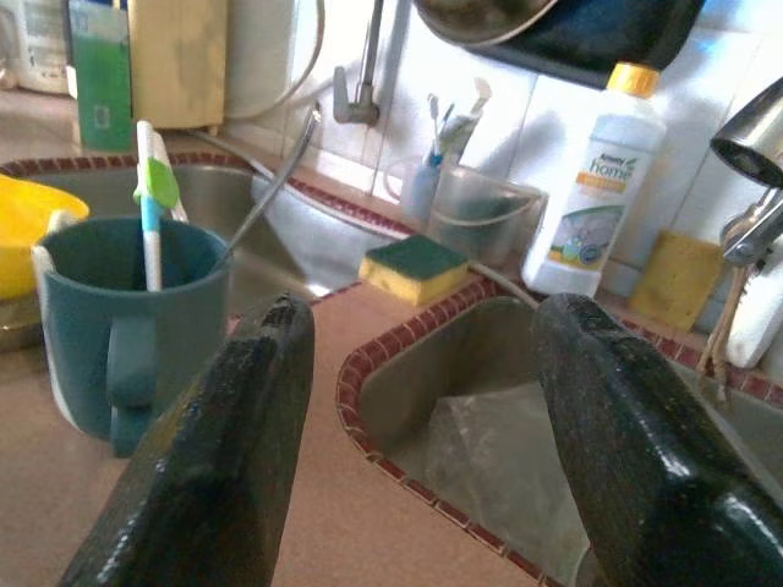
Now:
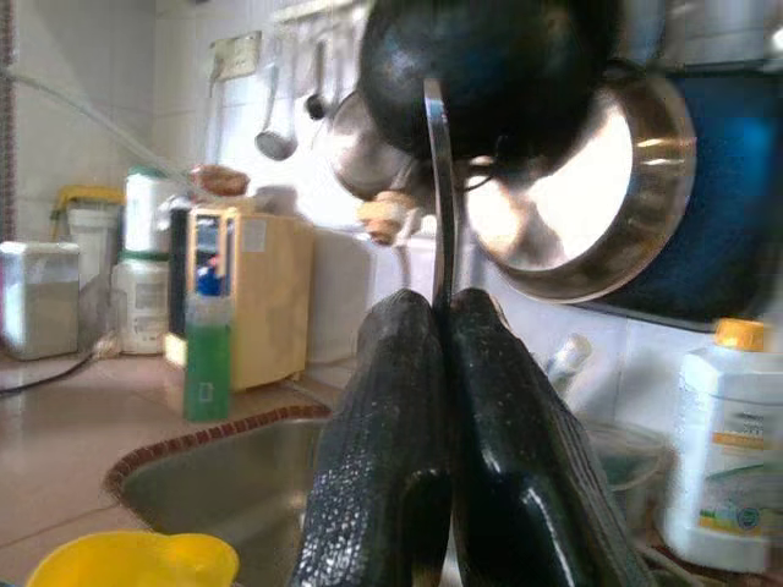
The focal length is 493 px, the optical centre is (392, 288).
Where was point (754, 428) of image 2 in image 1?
[613, 170]
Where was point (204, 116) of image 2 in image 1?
out of view
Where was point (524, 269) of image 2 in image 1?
[438, 0]
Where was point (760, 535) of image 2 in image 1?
[597, 269]
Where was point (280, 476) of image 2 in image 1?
[190, 218]
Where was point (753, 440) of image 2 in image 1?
[609, 182]
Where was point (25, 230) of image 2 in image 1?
out of view
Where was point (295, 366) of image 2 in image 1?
[211, 116]
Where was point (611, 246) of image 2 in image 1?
out of view
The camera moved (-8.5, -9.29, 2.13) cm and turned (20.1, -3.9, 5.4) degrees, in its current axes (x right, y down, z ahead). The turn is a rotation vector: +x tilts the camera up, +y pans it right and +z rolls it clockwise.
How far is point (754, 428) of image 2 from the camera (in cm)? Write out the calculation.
In image 1: (613, 170)
Lens distortion: small
Without the rotation = (613, 170) rotated by (-20.1, 3.9, -5.4) degrees = (644, 322)
Shift in x = 644 − 754 = -110 px
Pixels from centre = 644 − 392 = 252 px
Depth = (focal length × move right − pixels from centre × move ahead) / shift = (493 × (-8.5) − 252 × 2.13) / (-110) = (-4190.5 − 536.76) / (-110) = -4727.26 / (-110) = 43.0 cm
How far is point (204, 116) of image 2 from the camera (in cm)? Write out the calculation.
In image 1: out of view, so can't triangulate
Estimated depth ≈ 106.5 cm
